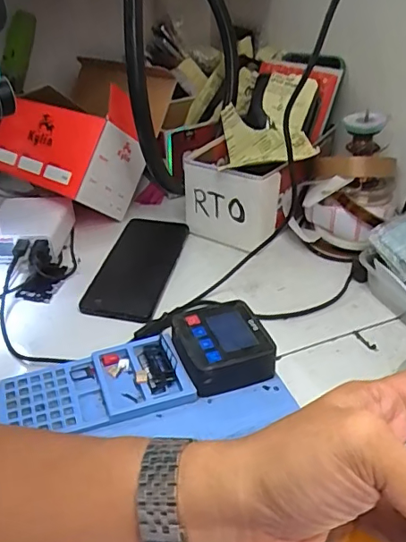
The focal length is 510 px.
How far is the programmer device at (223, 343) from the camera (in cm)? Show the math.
Opposite edges: (181, 362), (270, 335)
Physical size: about 7.6 cm
Size in the image = sqrt((270 - 181)^2 + (362 - 335)^2) = 93 px
Distance = focal length * physical size / size in the image = 510 * 7.6 / 93 = 41.7 cm
